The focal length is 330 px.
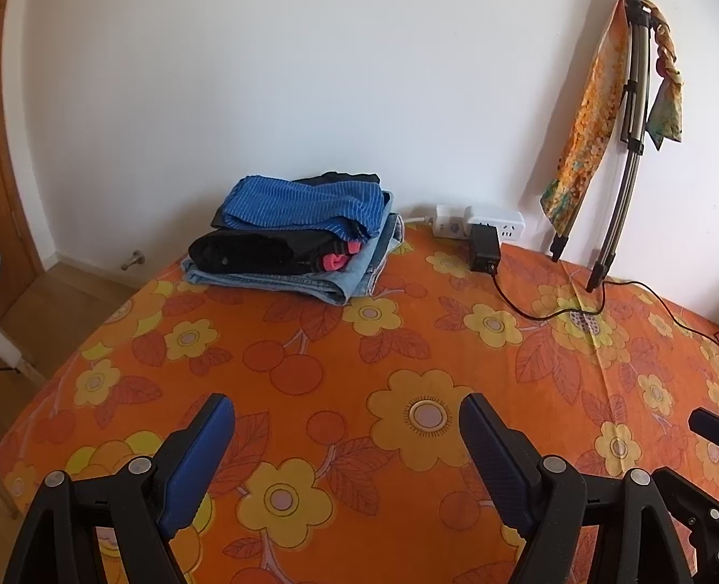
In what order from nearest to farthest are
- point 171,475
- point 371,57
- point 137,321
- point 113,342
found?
1. point 171,475
2. point 113,342
3. point 137,321
4. point 371,57

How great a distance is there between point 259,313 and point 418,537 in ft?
0.95

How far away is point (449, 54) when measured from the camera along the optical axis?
40.4cm

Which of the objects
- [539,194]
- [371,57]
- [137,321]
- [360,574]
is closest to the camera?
[360,574]

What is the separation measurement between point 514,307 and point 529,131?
289 mm

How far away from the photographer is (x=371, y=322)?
369 millimetres

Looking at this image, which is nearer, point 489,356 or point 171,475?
point 171,475

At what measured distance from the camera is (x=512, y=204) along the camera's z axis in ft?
1.69

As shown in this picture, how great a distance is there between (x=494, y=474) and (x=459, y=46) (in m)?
0.55

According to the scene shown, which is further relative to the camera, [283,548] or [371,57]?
[371,57]

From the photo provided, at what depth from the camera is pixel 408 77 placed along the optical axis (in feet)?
1.46

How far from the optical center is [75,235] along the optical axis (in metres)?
0.93

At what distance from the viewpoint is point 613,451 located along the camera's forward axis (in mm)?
228

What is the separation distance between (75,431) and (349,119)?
58.2 cm

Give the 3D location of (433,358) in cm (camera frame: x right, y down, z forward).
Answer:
(7.6, 6.7, 32.8)

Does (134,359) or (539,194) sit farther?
(539,194)

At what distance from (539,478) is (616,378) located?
1.204 feet

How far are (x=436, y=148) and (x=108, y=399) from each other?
570 mm

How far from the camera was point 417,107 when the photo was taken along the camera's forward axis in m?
0.47

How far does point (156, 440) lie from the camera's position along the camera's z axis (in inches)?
9.03

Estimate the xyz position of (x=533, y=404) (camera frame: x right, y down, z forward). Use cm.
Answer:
(17.2, 10.8, 28.0)

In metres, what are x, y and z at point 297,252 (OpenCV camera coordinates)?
(-0.063, -0.040, 0.332)

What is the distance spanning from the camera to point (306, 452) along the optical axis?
0.781 feet
